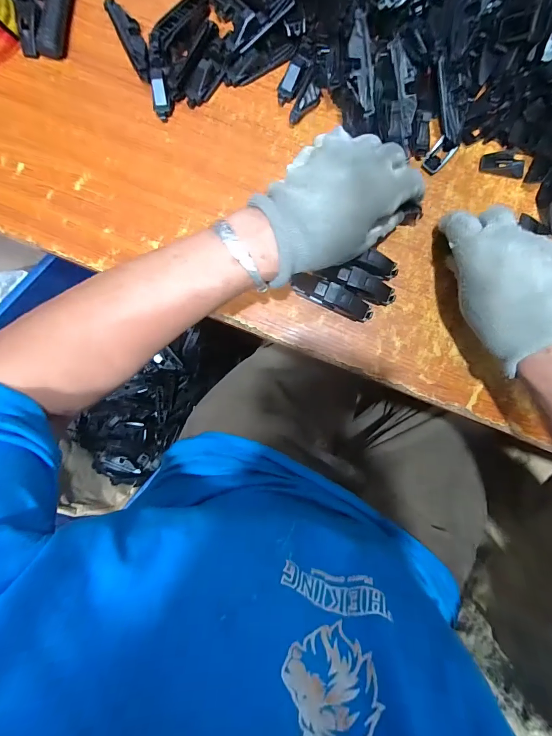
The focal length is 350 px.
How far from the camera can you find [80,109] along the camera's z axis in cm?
33.3

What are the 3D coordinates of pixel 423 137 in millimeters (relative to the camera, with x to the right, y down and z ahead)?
(138, -217, 304)

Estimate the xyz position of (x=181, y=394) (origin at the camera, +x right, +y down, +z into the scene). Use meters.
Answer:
(-0.188, 0.048, 0.720)

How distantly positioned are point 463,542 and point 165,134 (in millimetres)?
547

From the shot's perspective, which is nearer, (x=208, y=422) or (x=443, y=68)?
(x=443, y=68)

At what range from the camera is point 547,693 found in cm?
32.4

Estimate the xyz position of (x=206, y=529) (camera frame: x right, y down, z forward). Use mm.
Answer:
(-48, 111, 257)

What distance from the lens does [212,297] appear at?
24.8 centimetres

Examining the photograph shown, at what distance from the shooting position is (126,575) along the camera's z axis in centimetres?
20.0

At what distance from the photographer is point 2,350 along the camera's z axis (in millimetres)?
233

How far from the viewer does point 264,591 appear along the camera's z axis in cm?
24.1

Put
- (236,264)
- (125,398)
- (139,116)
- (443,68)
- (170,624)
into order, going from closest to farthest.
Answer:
(170,624), (236,264), (443,68), (139,116), (125,398)

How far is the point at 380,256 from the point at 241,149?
16.9 centimetres

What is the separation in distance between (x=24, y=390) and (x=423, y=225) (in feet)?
1.120

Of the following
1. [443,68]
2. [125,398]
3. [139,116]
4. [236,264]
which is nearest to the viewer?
[236,264]

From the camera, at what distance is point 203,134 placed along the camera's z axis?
1.065 feet

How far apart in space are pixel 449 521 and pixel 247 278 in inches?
14.29

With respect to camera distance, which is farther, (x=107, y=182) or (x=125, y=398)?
(x=125, y=398)

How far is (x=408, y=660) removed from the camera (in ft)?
0.710

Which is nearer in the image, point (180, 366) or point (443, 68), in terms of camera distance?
point (443, 68)

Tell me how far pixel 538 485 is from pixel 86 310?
0.570 metres

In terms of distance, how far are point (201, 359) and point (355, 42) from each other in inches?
22.10

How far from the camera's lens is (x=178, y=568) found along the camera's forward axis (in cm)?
22.4
